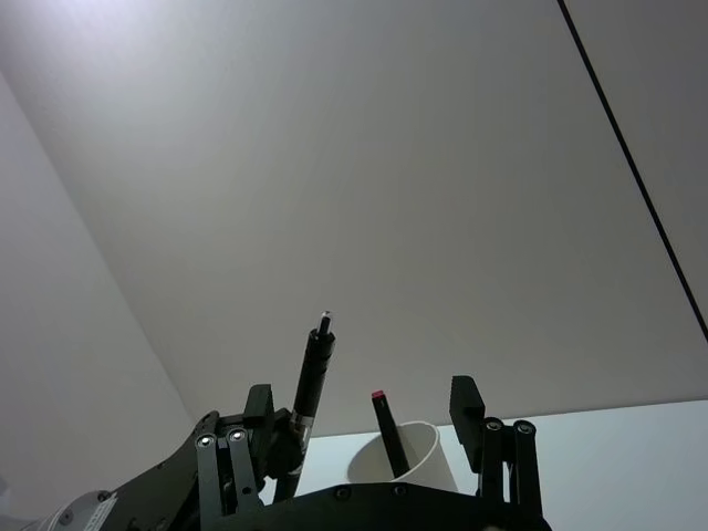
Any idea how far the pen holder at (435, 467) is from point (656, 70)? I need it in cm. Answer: 36
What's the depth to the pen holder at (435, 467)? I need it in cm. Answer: 33
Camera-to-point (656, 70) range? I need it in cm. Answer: 35
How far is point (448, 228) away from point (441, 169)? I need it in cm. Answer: 7
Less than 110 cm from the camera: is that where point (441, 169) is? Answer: Yes
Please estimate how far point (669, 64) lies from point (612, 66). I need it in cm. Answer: 4
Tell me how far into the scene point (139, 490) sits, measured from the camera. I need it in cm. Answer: 24
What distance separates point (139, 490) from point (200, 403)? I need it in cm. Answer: 75
